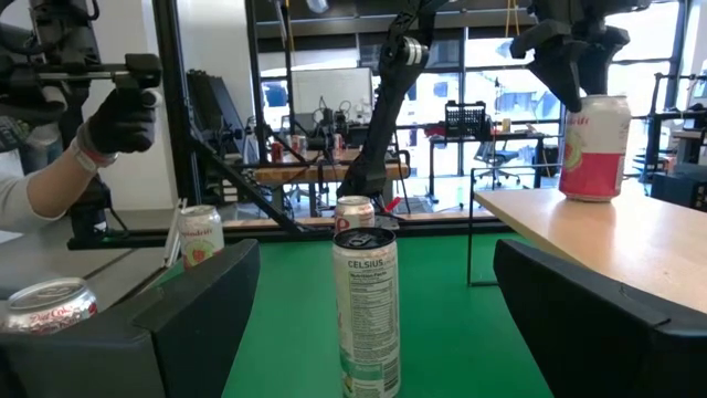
> If the tall white can at pixel (x=365, y=244) were spun around to face directly away from the white-and-red can at pixel (x=200, y=219), which side of the picture would it be facing, left or right?
right
> If this were one lens of a stereo pair, which would show the larger disparity between left and right images: the red-and-white can at pixel (x=598, y=126) or the tall white can at pixel (x=365, y=244)?
the tall white can
> Suppose the image is rotated so its right edge becomes the top edge. Would the red-and-white can at pixel (x=598, y=126) be above or below the tall white can at pixel (x=365, y=244)?
above
> Comparing closeness to the camera, which of these claims is accurate: the red-and-white can at pixel (x=598, y=126) is nearer or the tall white can at pixel (x=365, y=244) is nearer?
the tall white can is nearer
> When shrinking the frame from the right edge only, which survives the crop longest, the red-and-white can at pixel (x=598, y=126) or the white-and-red can at pixel (x=200, y=219)?
the white-and-red can
